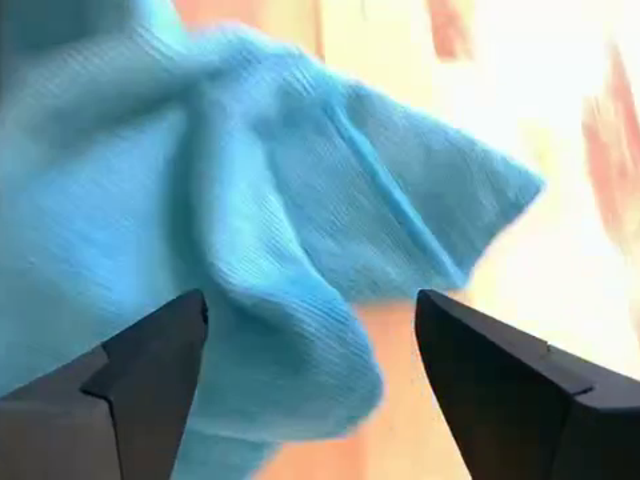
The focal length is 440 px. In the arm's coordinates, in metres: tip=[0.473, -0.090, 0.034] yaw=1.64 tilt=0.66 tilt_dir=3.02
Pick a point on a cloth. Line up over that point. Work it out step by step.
Cloth: at (190, 164)
Where the gripper would land: (317, 318)
Error right in the image ≈ -0.036 m
Error up in the image ≈ 0.045 m
Image right, in the arm's axes = (cos(yaw), sin(yaw)) = (cos(1.64), sin(1.64)) = (-0.069, 0.998)
Image up, in the arm's axes = (-sin(yaw), cos(yaw)) = (-0.998, -0.069)
Move = error right * image right + error up * image up = -0.036 * (-0.069, 0.998) + 0.045 * (-0.998, -0.069) = (-0.042, -0.039) m
New position = tip + move = (0.473, -0.090) + (-0.042, -0.039) = (0.431, -0.129) m
Length of the move = sqrt((-0.042)^2 + (-0.039)^2) = 0.057 m
Lined up already (within 0.02 m)? 0.057 >= 0.02, so no
